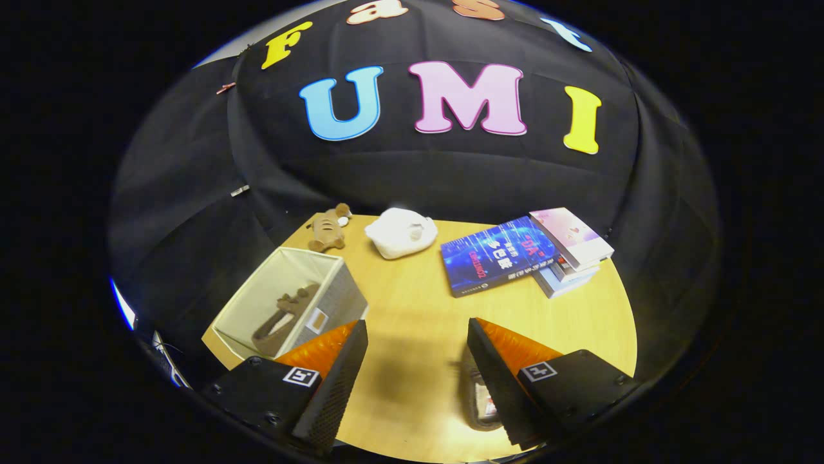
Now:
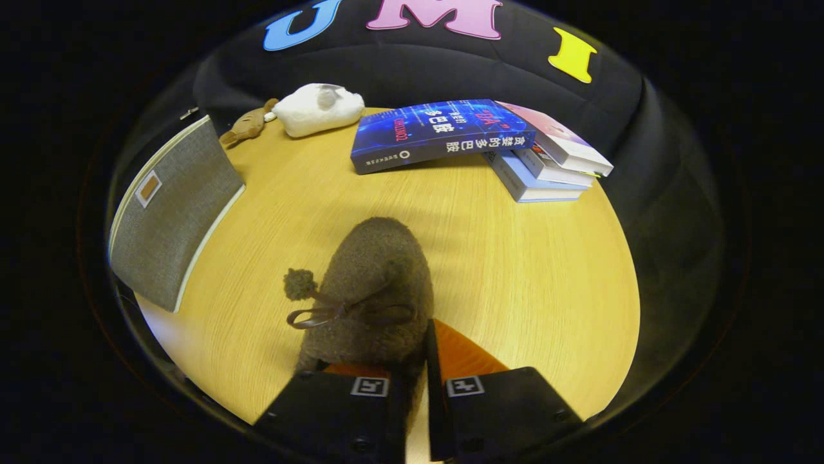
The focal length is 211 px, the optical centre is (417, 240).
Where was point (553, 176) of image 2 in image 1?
[571, 277]
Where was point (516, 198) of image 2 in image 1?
[549, 297]
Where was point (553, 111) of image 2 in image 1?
[570, 197]
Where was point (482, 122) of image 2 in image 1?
[527, 252]
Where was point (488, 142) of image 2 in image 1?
[531, 268]
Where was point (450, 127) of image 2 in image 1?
[509, 263]
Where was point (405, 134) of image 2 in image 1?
[483, 271]
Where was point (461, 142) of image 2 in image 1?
[517, 273]
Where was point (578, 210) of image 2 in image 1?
[589, 290]
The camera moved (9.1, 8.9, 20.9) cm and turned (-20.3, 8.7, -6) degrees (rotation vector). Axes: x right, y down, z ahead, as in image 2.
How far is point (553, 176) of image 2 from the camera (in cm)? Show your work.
Same point in image 1: (571, 277)
Lens distortion: too large to triangulate
Estimated depth ≈ 24.4 cm
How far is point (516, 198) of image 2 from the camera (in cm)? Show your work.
Same point in image 1: (549, 297)
Lens distortion: too large to triangulate
Estimated depth ≈ 26.4 cm
